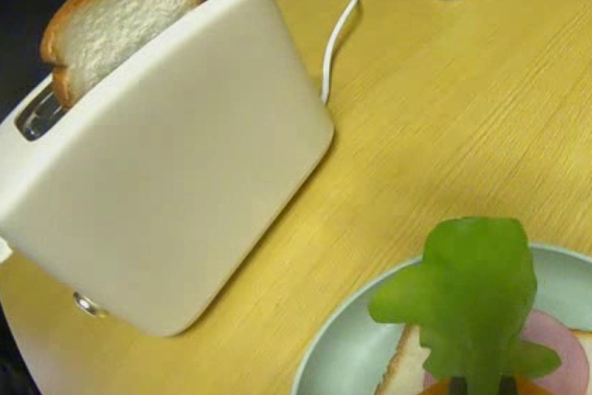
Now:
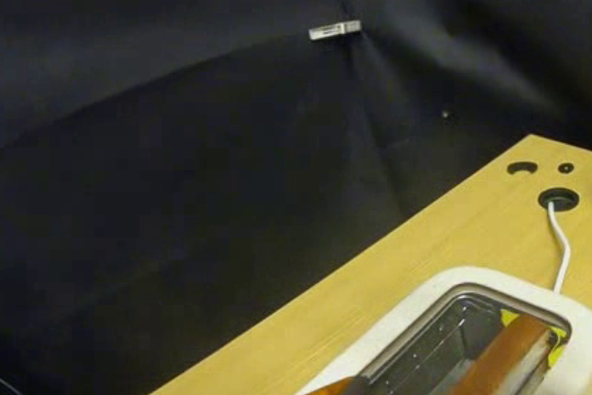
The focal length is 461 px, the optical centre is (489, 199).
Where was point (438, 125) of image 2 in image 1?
out of view
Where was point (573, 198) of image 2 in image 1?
out of view
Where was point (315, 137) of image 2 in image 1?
out of view
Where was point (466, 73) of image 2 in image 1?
out of view
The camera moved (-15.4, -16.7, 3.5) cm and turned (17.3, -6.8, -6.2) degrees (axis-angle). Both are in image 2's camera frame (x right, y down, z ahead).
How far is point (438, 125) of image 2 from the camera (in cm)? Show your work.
Same point in image 1: out of view, so can't triangulate
Estimated depth ≈ 91.0 cm
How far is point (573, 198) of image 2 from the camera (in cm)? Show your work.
Same point in image 1: out of view, so can't triangulate
Estimated depth ≈ 63.4 cm
